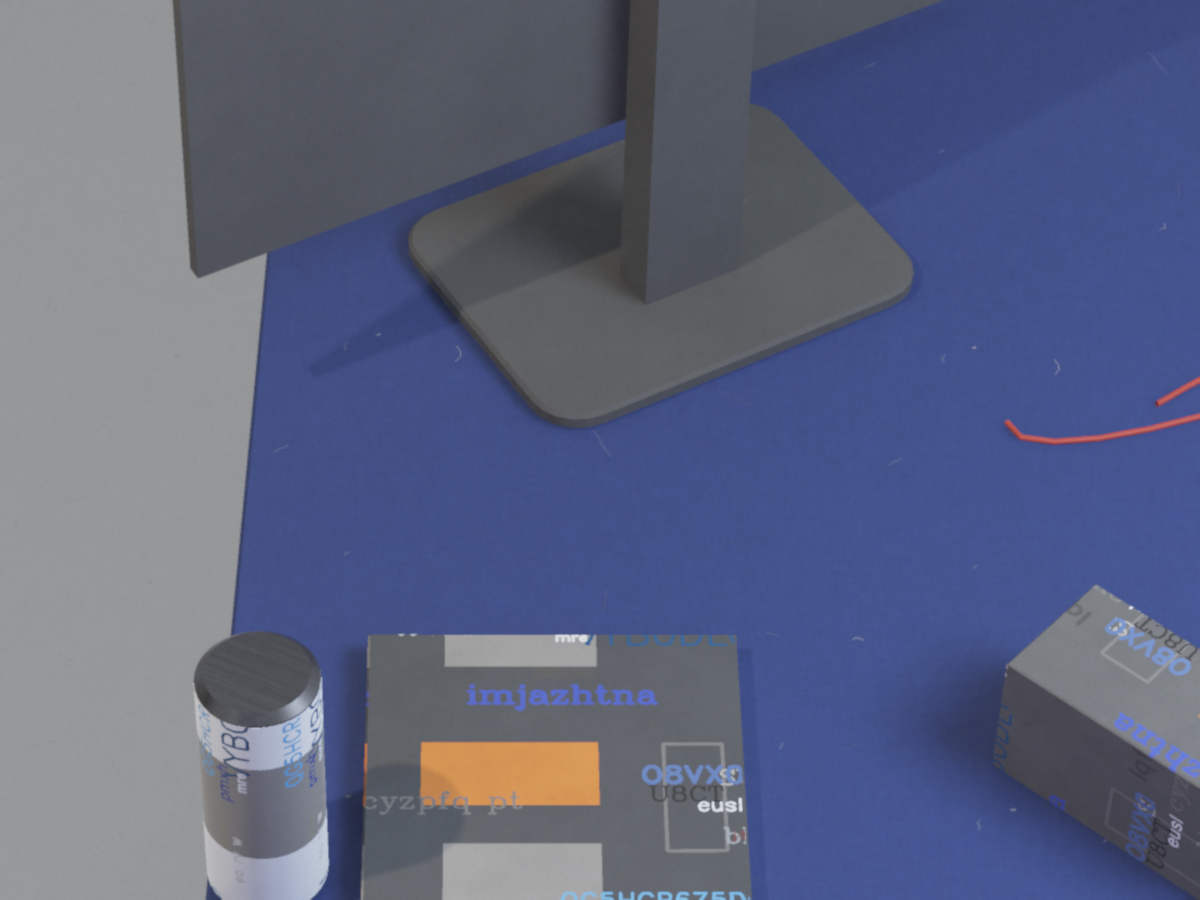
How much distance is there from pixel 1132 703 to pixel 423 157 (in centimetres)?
42.6

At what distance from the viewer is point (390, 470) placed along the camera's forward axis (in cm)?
194.4

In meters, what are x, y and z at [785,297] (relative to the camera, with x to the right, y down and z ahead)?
(0.093, -0.077, 2.021)

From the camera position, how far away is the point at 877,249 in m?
2.05

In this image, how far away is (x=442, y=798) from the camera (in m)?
1.78

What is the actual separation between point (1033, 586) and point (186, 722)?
123.8 cm

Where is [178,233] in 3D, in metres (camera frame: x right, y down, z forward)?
(-0.356, -0.183, 3.396)

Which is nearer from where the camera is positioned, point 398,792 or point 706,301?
point 398,792

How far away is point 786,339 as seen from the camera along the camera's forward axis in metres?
2.00

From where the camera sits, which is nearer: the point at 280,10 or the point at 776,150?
the point at 280,10

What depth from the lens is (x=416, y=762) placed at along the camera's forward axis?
70.80 inches

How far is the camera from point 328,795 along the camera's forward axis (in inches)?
70.90

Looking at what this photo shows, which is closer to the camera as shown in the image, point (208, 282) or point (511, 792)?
point (511, 792)

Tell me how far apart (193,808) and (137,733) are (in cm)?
8.5

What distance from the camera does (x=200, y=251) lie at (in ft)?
6.10

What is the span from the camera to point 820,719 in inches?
72.41

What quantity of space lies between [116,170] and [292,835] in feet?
5.92
